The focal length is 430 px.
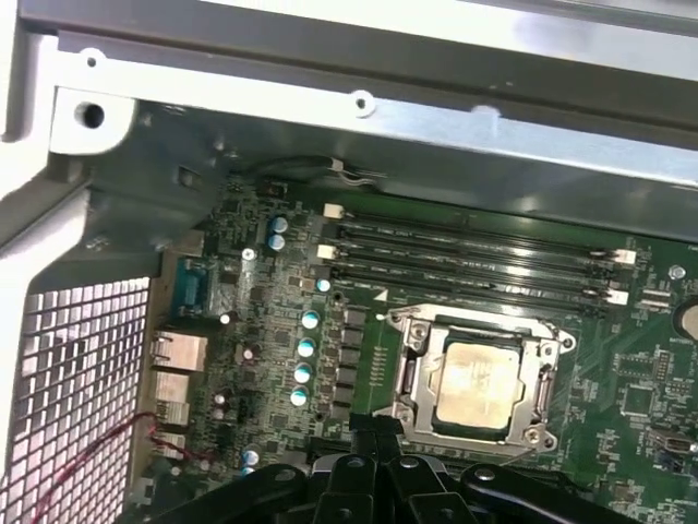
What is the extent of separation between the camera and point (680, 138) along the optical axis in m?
0.08

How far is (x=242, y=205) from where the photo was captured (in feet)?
0.75

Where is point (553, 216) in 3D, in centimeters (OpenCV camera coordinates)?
(10.2, -2.5, 21.4)

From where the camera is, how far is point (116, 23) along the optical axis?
0.250 ft

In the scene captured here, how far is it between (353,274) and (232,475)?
12.9 centimetres

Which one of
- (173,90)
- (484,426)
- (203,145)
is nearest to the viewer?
(173,90)

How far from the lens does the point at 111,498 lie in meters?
0.19

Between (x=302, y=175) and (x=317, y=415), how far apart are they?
0.419 feet

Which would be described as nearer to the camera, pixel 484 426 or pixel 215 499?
pixel 215 499

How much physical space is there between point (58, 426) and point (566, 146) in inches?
6.58

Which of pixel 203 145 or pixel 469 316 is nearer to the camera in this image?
pixel 203 145

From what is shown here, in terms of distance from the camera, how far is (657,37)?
0.24 m

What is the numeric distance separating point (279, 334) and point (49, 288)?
12.4 centimetres

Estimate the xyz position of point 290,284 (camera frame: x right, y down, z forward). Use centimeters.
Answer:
(-3.1, 0.9, 23.1)

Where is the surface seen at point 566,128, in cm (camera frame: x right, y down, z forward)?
(4.0, -2.6, 7.9)

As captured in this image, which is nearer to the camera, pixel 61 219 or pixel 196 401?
pixel 61 219

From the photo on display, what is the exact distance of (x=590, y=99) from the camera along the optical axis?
0.08 metres

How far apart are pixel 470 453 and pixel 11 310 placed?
0.22 meters

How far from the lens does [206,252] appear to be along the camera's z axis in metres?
0.23

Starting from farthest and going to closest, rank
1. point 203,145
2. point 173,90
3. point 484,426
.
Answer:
point 484,426 > point 203,145 > point 173,90

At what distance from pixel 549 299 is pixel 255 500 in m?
0.19

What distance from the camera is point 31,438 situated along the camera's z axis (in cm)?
12.8

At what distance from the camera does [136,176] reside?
0.370 feet
